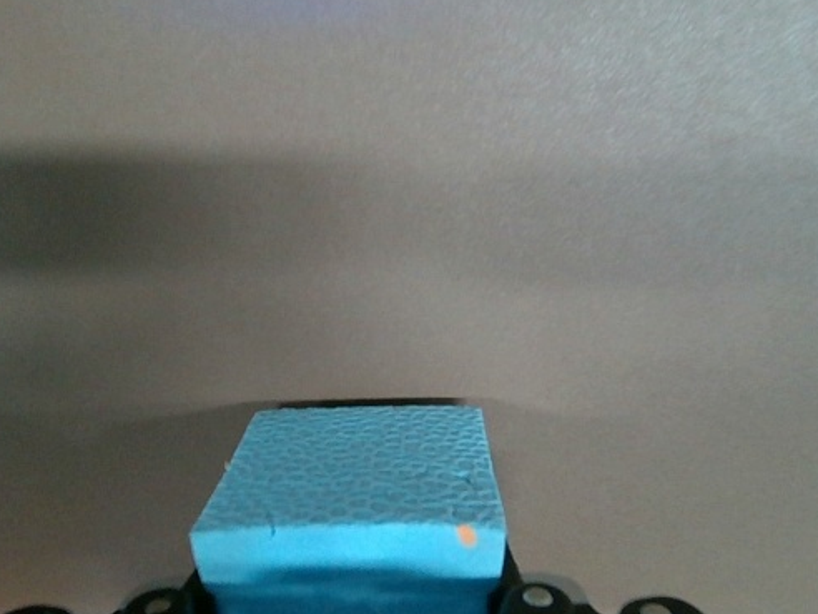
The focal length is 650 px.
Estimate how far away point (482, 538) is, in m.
0.11
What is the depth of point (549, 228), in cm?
16.6
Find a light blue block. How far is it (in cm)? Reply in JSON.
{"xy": [349, 534], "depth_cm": 11.3}
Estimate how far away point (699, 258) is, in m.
0.17
